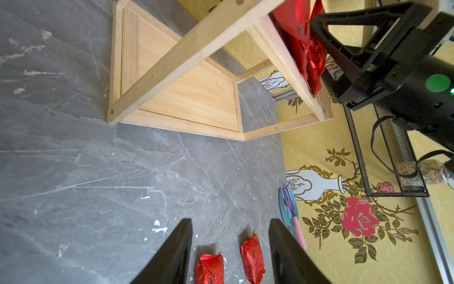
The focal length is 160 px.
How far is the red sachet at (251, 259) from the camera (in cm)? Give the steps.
Physical span ~ 5.1 cm
Endpoints: (242, 261), (263, 257)
Apparent span = sqrt((263 - 242)**2 + (261 - 257)**2) = 21 px
Depth = focal length * physical span / apparent span = 160 * 5.1 / 21 = 38.9 cm
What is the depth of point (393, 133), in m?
0.503
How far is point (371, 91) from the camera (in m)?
0.164
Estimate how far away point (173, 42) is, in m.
0.294
